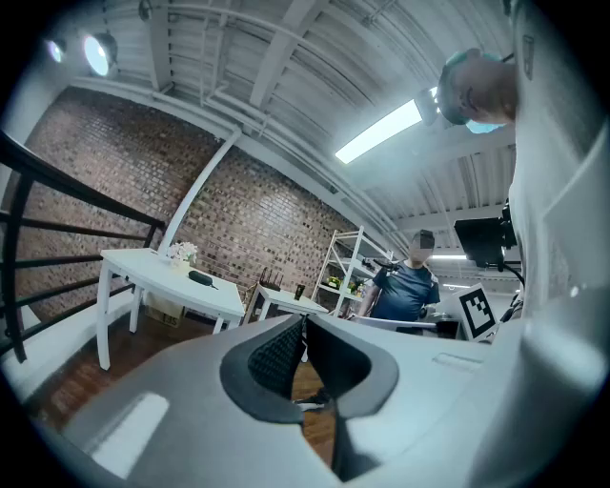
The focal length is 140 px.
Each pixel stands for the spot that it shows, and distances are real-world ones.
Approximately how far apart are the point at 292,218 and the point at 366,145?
4.468ft

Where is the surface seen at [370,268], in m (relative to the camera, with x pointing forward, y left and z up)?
(2.047, -0.991, -0.387)

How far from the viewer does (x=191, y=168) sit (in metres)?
1.447

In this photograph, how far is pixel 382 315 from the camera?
0.896 m

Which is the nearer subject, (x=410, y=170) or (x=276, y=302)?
(x=276, y=302)

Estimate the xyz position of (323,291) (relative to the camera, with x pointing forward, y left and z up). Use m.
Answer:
(2.315, -0.312, -0.810)

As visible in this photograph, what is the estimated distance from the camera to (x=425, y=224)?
2344mm

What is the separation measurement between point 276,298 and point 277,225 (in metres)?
1.045

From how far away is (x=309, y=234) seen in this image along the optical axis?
2252 millimetres

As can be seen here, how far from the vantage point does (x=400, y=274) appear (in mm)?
935

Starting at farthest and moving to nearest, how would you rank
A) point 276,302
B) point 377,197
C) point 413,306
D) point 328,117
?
point 377,197, point 328,117, point 276,302, point 413,306

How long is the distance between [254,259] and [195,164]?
1.503 meters

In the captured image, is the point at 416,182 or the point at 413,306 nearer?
the point at 413,306

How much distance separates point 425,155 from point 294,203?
200.9 cm

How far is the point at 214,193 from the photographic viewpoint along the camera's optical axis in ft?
5.281

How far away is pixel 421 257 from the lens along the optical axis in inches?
34.78

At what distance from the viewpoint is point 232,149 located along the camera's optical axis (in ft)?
5.603

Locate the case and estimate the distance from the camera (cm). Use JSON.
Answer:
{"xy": [202, 277], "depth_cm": 76.3}
